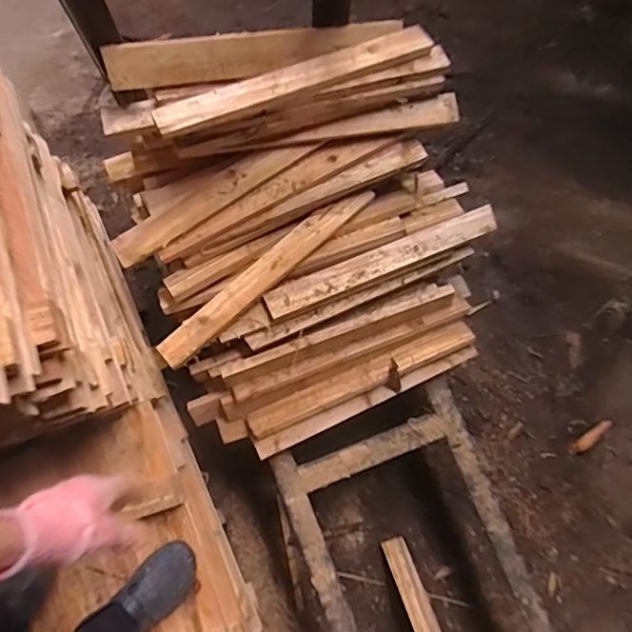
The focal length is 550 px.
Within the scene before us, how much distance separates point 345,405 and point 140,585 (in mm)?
479

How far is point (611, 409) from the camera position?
1.378m

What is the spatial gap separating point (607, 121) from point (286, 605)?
152.0 cm

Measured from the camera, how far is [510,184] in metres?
1.471

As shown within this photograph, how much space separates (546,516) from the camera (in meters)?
1.337

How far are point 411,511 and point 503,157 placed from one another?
954mm

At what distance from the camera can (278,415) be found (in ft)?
3.592

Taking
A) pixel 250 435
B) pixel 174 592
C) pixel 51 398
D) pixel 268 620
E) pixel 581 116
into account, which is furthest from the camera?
pixel 581 116

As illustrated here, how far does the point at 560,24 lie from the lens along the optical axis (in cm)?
157.0

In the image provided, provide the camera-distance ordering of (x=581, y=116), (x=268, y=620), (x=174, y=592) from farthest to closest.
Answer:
(x=581, y=116) > (x=268, y=620) > (x=174, y=592)

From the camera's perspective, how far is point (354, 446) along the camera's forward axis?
1154 mm

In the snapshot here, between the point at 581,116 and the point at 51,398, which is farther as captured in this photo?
the point at 581,116

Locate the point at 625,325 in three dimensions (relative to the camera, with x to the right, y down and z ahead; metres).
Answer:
(0.801, 0.023, 1.434)

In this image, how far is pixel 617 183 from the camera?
1527mm

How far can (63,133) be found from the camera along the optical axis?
148.2 centimetres

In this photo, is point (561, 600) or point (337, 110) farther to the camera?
point (561, 600)

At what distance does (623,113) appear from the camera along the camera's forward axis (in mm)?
1545

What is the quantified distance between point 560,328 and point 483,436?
0.346 meters

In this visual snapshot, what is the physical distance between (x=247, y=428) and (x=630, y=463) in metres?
0.951

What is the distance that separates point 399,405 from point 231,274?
439 millimetres

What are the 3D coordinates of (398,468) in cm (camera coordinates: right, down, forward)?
(20.0, 37.0, 134.4)

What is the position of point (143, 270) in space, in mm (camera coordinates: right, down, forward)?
(-439, -115, 1409)

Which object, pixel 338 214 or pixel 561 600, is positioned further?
pixel 561 600
